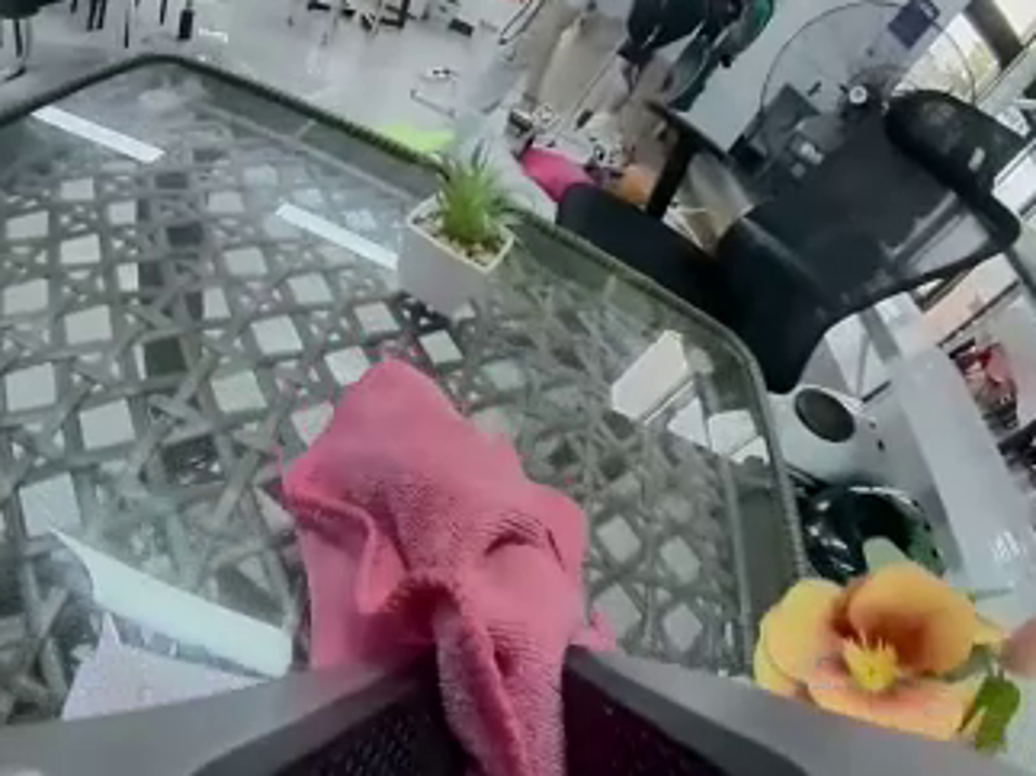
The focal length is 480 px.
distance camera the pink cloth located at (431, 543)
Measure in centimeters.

roughly 10.5 centimeters

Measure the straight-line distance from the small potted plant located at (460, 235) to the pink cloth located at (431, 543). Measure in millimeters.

roughly 194 millimeters

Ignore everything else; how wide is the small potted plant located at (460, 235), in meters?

roughly 0.054 meters

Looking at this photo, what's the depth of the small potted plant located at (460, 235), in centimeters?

roughly 25.2 centimeters

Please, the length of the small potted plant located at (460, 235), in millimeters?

roughly 79 millimeters

